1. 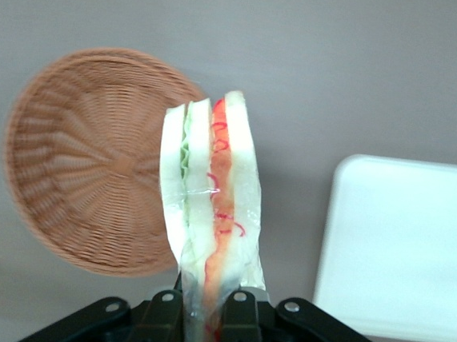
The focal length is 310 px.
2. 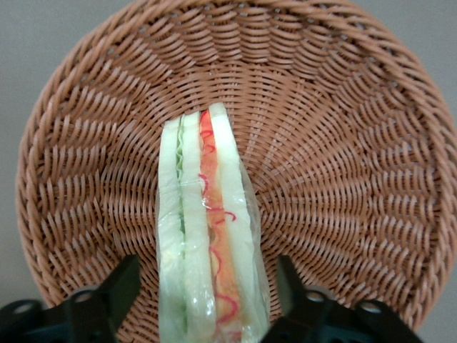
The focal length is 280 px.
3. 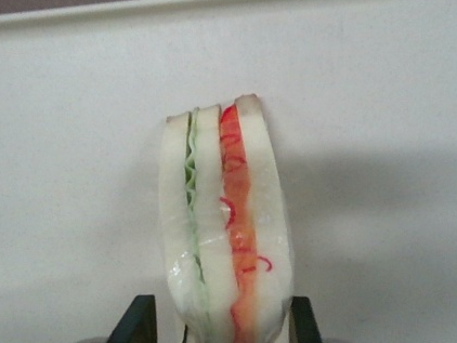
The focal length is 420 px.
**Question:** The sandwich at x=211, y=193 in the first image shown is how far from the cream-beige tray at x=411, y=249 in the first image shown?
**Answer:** 415 millimetres

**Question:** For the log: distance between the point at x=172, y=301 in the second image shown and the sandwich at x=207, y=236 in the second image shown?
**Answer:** 35 millimetres

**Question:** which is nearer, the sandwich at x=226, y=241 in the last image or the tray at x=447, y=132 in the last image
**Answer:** The sandwich

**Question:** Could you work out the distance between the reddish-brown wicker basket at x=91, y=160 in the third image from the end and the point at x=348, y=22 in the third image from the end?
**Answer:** 391 millimetres

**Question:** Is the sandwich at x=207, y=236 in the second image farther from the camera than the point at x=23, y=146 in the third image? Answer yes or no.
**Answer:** No

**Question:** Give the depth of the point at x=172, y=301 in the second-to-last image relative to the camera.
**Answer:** 132 millimetres

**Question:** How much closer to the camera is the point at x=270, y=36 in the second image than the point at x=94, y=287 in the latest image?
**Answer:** 43 millimetres

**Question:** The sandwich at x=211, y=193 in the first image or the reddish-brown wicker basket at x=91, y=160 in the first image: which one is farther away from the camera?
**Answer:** The reddish-brown wicker basket

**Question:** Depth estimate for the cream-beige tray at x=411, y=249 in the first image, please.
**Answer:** 438 millimetres

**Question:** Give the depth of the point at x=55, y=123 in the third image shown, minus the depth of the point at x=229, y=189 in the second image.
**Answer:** 63 millimetres

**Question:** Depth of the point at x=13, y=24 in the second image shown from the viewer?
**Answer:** 214 millimetres

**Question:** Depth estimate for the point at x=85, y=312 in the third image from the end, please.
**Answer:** 108 millimetres

